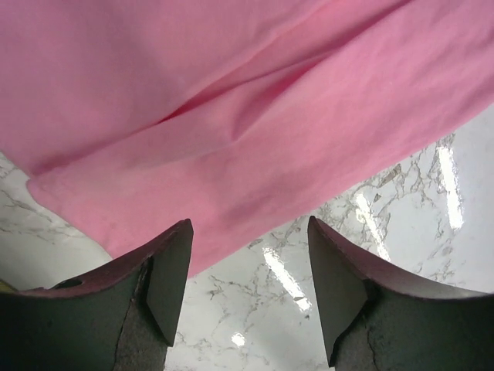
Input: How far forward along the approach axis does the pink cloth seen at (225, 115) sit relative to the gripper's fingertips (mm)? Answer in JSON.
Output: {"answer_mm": 83}
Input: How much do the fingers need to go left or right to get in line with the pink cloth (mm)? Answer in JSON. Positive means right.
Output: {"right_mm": -15}
